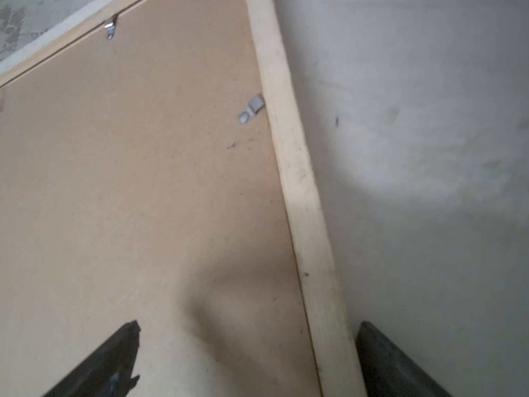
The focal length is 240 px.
Q: Does the hand's line of travel pass the brown backing board at <78, 199> at a distance of 5 cm or less?
A: no
Q: By how much should the gripper move forward to bring its tips level with the brown backing board at <78, 199>?
A: ~8.2 cm
